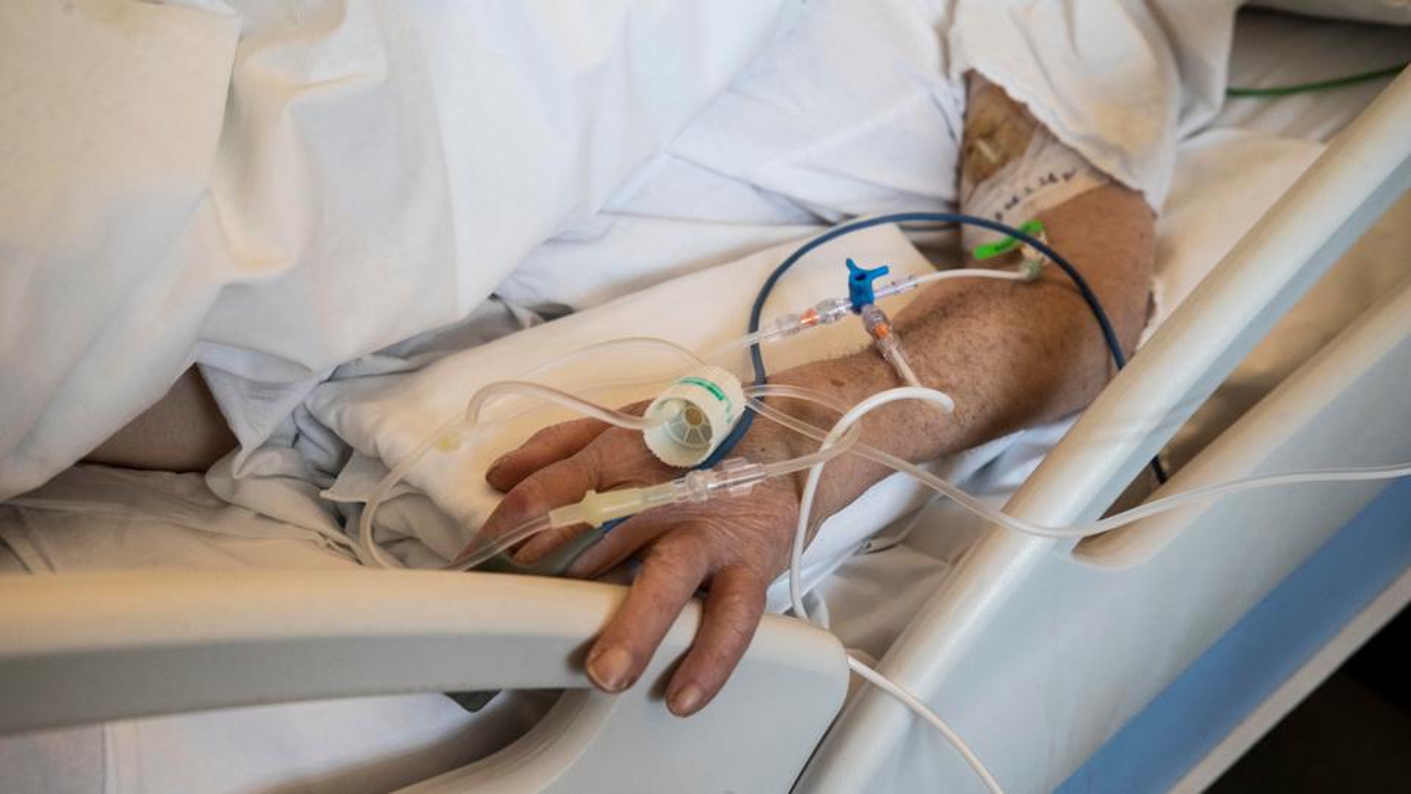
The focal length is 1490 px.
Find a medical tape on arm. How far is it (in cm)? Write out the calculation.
Pixel: (1025, 186)
Edge pixels: (961, 231), (1085, 158)
Size in pixels = sqrt((1085 - 961)^2 + (231 - 158)^2) = 144 px
Actual size: about 8.5 cm
Distance = focal length * actual size / size in pixels = 1490 * 8.5 / 144 = 88.0 cm
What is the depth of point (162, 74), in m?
0.653
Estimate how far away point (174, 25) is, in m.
0.666
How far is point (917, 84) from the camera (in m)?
0.895
